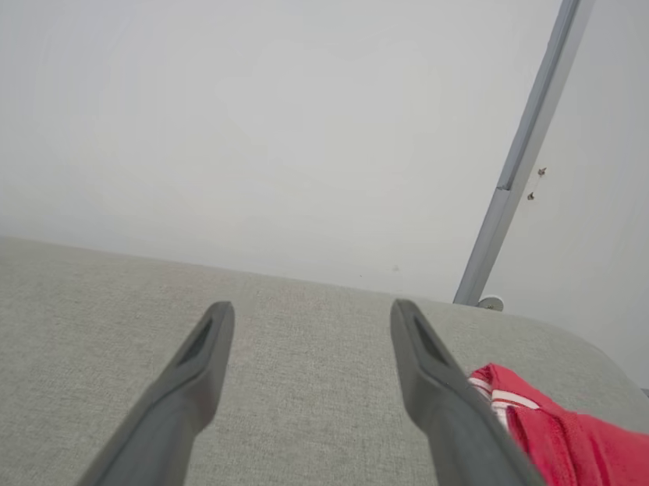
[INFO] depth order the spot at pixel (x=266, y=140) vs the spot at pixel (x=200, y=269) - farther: The spot at pixel (x=266, y=140).
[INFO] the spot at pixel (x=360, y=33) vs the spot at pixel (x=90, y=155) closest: The spot at pixel (x=360, y=33).
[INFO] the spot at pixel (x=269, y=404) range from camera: 0.261 m.
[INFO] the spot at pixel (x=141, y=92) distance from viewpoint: 0.493 m.
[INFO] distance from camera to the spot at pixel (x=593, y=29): 0.488 m.
